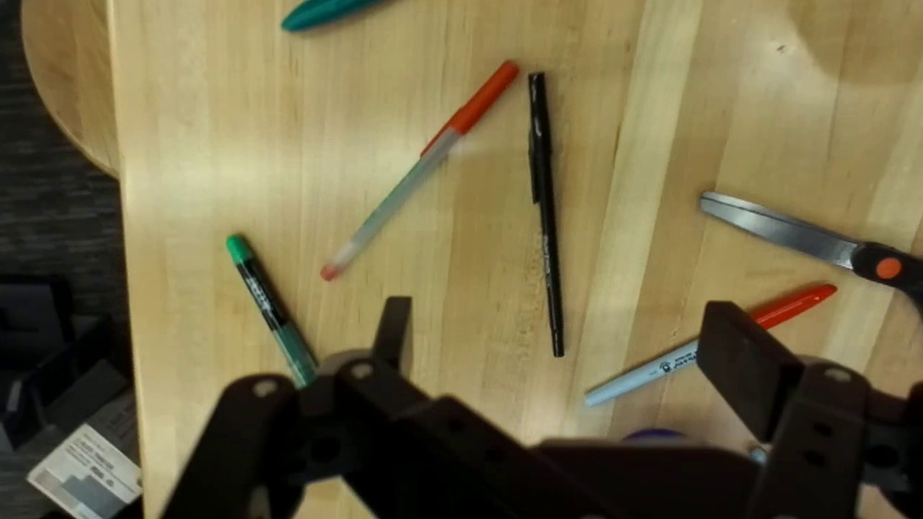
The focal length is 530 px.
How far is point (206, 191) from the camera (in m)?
0.29
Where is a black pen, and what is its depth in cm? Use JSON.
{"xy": [546, 210], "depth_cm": 27.3}
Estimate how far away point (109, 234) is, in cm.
136.4
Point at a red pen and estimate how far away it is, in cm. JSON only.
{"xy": [419, 174], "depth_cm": 27.5}
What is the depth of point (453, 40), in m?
0.26
